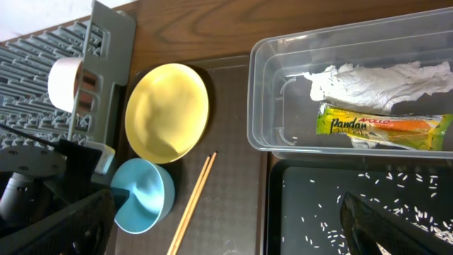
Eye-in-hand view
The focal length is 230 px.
[request] remaining TCP advance to the green-and-orange wrapper at (383, 125)?
[reply] 7.0 inches.
[request] How far must the arm move sideways so the gripper is aligned with the green-and-orange wrapper at (383, 125)?
[reply] 7.5 inches to the right.
